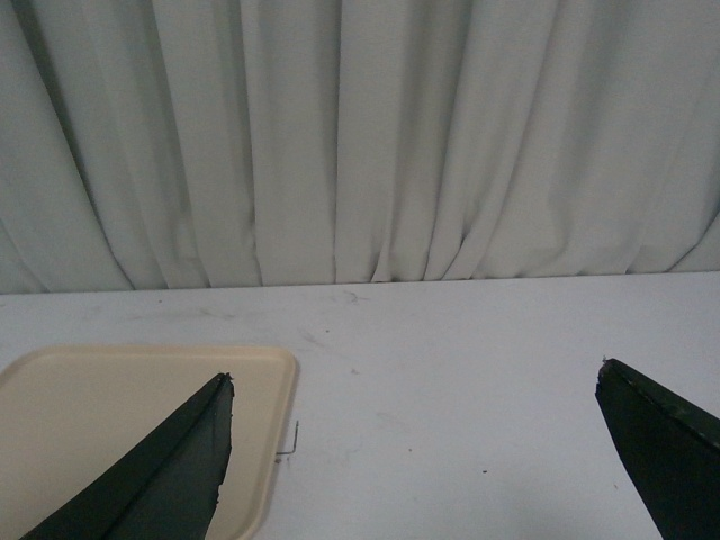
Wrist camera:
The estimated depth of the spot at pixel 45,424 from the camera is 16.3 inches.
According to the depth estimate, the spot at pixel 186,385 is 18.0 inches from the camera.
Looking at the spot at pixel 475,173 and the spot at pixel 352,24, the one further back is the spot at pixel 475,173.
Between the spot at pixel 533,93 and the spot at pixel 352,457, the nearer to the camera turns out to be the spot at pixel 352,457.
